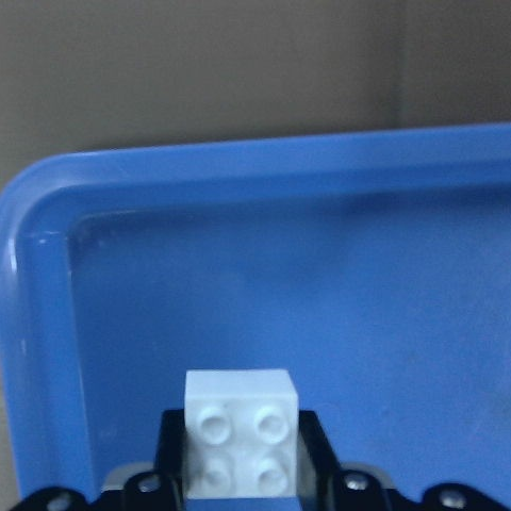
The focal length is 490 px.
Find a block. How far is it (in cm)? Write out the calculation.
Location: (240, 412)
Edges: (187, 434), (296, 434)
Span in pixels = 296 - 187 = 109 px
Physical span ≈ 3.0 cm
Distance from the camera = focal length × physical span / span in pixels = 490 × 3.0 / 109 = 13.5 cm
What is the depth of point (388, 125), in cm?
22.7
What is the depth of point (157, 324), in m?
0.237
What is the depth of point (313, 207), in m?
0.229
